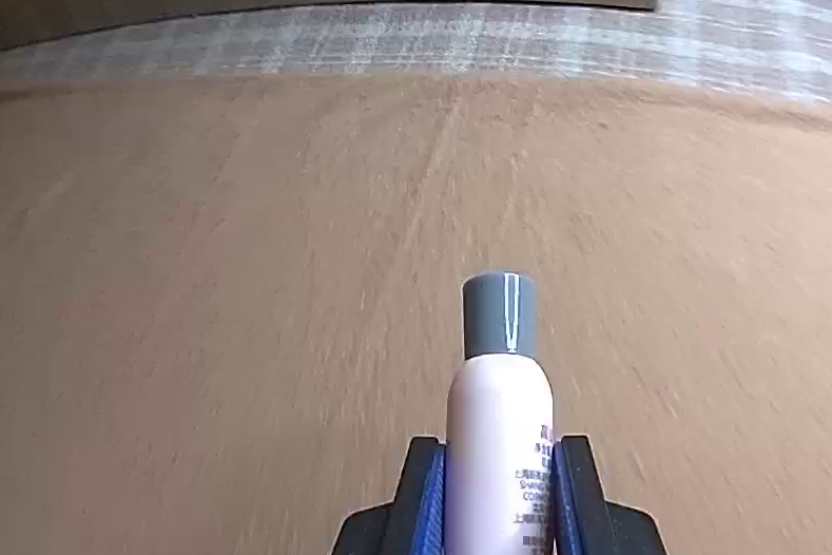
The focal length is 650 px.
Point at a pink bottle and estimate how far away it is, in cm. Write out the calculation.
Location: (499, 495)
Edge pixels: (446, 461), (552, 463)
Size in pixels = √((552 - 446)² + (463 - 461)²) = 106 px
Physical size ≈ 1.8 cm
Distance from the camera = focal length · physical size / size in pixels = 650 · 1.8 / 106 = 11.0 cm
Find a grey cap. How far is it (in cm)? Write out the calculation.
Location: (499, 312)
Edge pixels: (463, 315), (537, 314)
Size in pixels = √((537 - 463)² + (315 - 314)²) = 74 px
Physical size ≈ 1.4 cm
Distance from the camera = focal length · physical size / size in pixels = 650 · 1.4 / 74 = 12.3 cm
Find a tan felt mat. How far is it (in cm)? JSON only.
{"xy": [124, 318], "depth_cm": 24.1}
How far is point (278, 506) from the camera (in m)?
0.193
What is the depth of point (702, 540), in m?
0.168
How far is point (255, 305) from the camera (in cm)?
23.1
